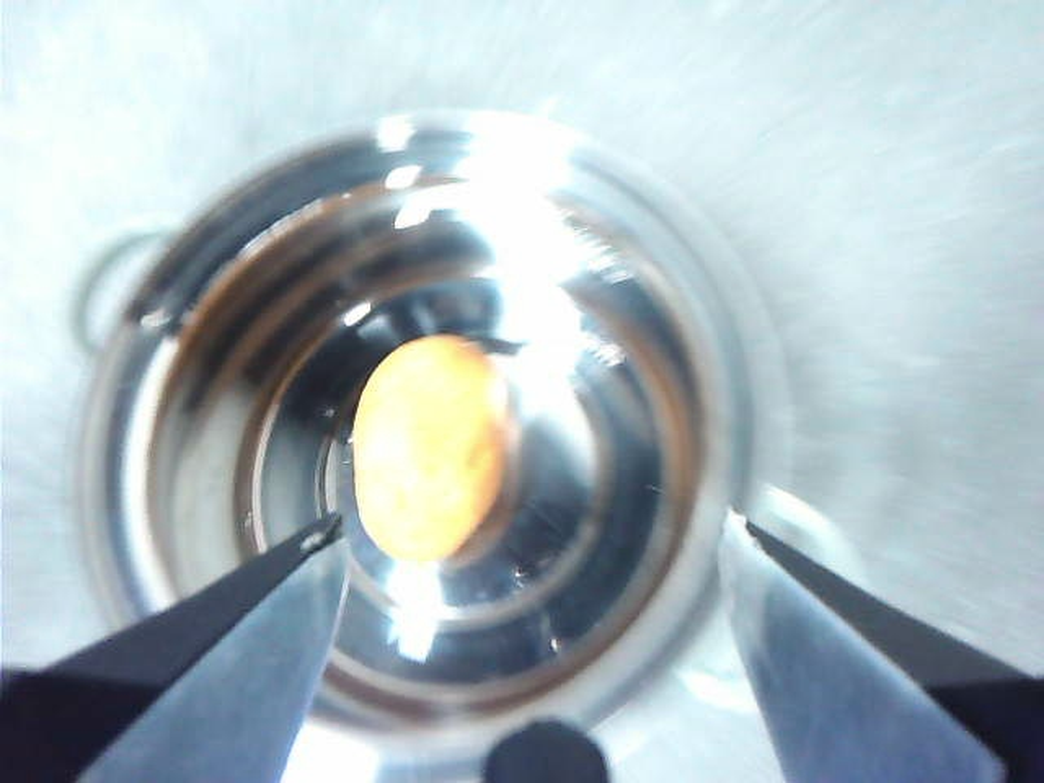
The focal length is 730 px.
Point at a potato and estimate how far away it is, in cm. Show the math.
Position in the image: (433, 446)
Endpoints: (423, 338), (440, 561)
Apparent size = sqrt((440 - 423)**2 + (561 - 338)**2) = 224 px
True size ~ 8.6 cm
Depth = focal length * true size / apparent size = 730 * 8.6 / 224 = 28.0 cm
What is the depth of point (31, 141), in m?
0.458
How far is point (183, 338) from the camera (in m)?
0.288
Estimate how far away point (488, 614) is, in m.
0.322
